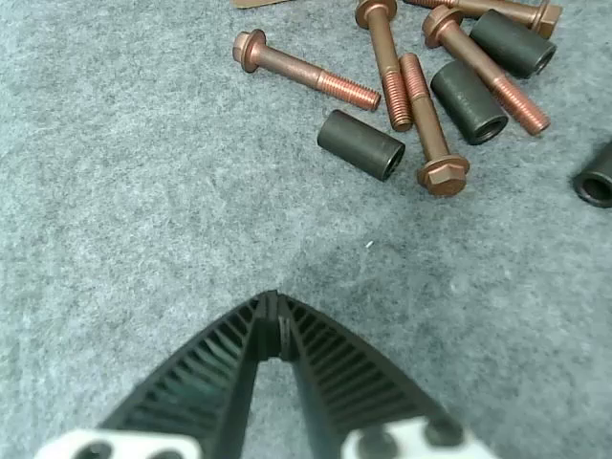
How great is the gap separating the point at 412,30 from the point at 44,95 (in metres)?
0.193

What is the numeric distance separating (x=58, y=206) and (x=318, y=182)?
12.0 cm

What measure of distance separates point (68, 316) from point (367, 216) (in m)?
0.130

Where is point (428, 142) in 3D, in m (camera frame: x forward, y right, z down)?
(0.180, 0.052, -0.036)

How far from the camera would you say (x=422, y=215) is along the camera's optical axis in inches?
7.07

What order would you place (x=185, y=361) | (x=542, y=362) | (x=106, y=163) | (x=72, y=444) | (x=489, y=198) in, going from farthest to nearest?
1. (x=106, y=163)
2. (x=489, y=198)
3. (x=542, y=362)
4. (x=185, y=361)
5. (x=72, y=444)

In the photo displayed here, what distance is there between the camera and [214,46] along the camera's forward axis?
0.228m

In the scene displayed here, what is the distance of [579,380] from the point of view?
0.494ft

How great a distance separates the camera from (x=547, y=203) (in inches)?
6.96

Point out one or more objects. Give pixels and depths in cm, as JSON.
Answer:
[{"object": "grey felt-covered desk", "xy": [143, 211], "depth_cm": 19.3}]

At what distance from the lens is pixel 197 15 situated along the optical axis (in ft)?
0.782

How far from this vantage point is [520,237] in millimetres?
172

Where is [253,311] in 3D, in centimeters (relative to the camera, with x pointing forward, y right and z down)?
(11.7, -1.4, 2.2)

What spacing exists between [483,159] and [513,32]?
0.193 ft

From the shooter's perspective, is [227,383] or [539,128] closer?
[227,383]

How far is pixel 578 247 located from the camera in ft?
0.553

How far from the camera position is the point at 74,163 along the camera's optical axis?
0.207 meters

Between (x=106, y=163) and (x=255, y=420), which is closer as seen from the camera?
(x=255, y=420)
